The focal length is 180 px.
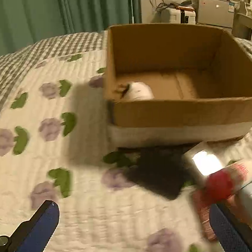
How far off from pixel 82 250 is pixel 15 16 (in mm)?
1492

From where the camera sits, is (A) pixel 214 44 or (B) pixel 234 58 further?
(A) pixel 214 44

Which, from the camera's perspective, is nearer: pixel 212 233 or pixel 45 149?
pixel 212 233

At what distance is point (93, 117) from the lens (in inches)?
11.66

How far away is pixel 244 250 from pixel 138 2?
7.440 feet

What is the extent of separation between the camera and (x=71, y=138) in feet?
0.874

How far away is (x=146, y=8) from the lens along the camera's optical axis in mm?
1796

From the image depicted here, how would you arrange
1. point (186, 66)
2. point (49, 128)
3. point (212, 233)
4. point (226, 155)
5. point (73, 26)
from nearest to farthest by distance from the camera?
point (212, 233) < point (226, 155) < point (49, 128) < point (186, 66) < point (73, 26)

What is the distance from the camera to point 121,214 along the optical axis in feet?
0.603

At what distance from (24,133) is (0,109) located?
8.0 cm

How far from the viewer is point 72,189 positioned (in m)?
0.202

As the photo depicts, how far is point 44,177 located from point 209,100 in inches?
8.58

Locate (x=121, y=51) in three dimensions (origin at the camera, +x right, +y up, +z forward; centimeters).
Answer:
(-0.9, 14.0, 32.0)

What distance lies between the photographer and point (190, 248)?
0.149m

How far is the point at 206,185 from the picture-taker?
0.203 meters

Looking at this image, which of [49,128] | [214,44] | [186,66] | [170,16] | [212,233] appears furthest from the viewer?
[170,16]

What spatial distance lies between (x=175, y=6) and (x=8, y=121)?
185.9 centimetres

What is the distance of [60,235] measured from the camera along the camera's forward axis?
168mm

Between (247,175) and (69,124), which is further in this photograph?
(69,124)

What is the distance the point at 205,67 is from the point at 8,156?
1.313 ft

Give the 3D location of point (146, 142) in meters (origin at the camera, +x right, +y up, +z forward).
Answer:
(0.027, -0.021, 0.232)

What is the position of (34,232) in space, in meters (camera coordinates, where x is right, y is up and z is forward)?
(-0.045, -0.050, 0.069)

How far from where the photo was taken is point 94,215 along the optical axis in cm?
18.1
